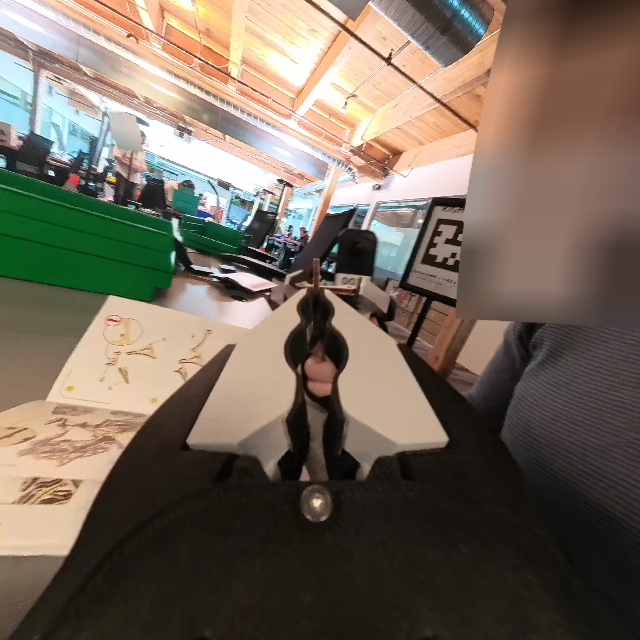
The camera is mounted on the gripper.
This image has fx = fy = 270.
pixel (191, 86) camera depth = 4.6 meters
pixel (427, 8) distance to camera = 1.9 meters
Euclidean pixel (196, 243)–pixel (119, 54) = 5.8 meters
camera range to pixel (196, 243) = 1.0 meters
